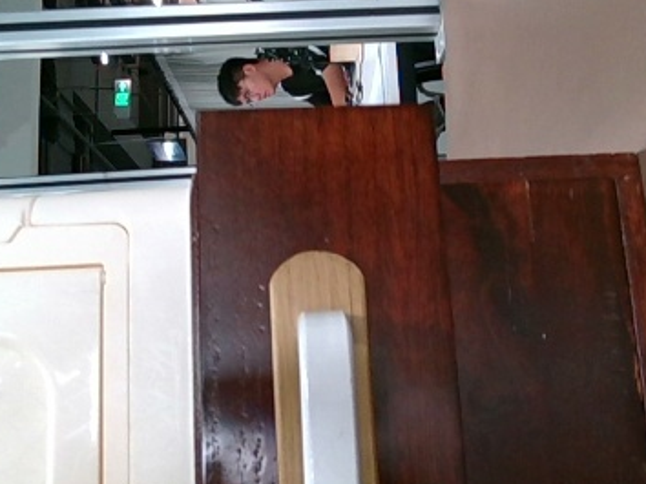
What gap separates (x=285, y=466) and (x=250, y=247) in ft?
0.219

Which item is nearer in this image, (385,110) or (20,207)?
(385,110)

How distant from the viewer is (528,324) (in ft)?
1.010

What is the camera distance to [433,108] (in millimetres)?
234

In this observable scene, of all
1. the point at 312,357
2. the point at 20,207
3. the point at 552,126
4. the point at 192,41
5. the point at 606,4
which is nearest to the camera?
the point at 312,357

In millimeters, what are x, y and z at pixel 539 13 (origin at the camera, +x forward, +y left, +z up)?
(451, -138, 145)

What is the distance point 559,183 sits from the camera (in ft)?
1.049

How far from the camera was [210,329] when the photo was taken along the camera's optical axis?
21.6 cm

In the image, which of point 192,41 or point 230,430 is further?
point 192,41

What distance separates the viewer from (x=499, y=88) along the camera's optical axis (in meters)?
0.559

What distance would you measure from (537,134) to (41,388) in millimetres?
334

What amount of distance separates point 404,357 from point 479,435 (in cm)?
11.0

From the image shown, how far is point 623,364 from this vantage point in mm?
305

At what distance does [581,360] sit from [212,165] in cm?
18.3

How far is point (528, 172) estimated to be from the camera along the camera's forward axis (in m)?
0.321

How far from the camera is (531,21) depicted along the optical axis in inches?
18.45

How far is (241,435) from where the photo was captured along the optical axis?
0.206 metres

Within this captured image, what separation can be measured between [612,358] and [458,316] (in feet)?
0.226

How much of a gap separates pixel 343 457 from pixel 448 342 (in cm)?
5.4

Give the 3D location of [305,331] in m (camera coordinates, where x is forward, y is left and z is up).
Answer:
(0.191, 0.005, -0.024)

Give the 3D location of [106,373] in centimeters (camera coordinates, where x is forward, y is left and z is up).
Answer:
(30.9, 9.5, -5.8)

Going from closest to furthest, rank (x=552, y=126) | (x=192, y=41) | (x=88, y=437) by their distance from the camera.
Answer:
1. (x=88, y=437)
2. (x=552, y=126)
3. (x=192, y=41)

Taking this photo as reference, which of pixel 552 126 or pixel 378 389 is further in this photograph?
pixel 552 126
